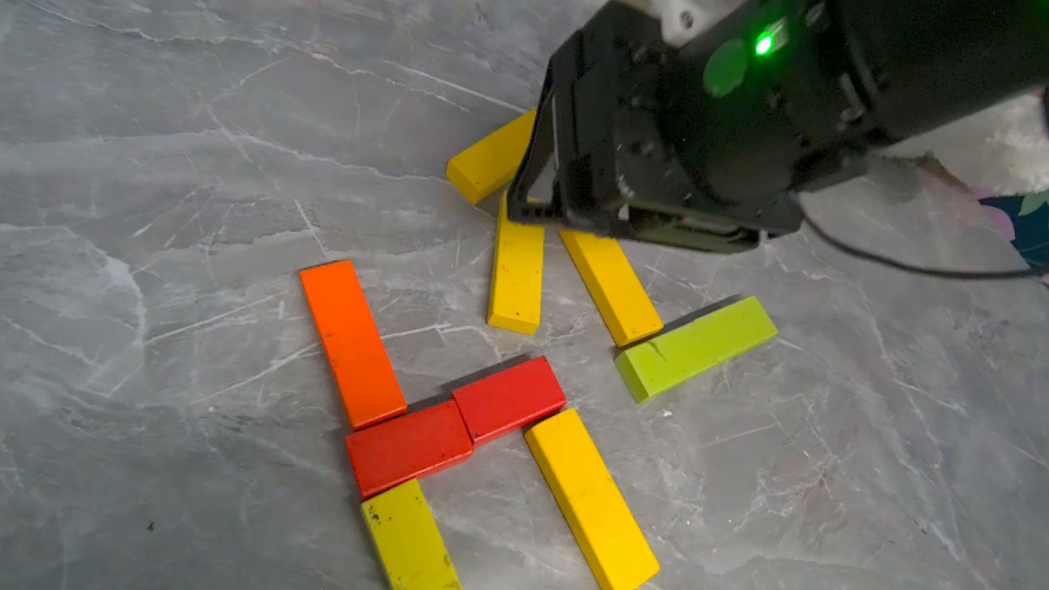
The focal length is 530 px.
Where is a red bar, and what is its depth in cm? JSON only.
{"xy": [409, 447], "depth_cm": 26.5}
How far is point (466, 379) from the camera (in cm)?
30.4
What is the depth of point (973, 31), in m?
0.112
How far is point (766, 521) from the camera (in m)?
0.317
